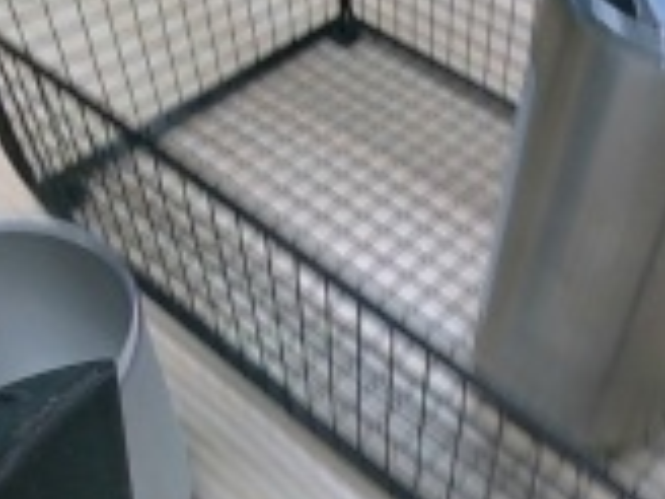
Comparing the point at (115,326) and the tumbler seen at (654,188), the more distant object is the point at (115,326).
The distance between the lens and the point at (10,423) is 7.5 cm.
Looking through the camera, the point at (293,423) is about 34.1 cm away.
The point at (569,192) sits 24.0 cm from the camera.
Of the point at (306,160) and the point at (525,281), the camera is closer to the point at (525,281).
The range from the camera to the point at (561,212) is 24.5 cm.
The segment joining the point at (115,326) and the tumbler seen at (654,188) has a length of 17.4 cm.
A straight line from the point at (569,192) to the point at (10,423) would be 19.1 cm long.
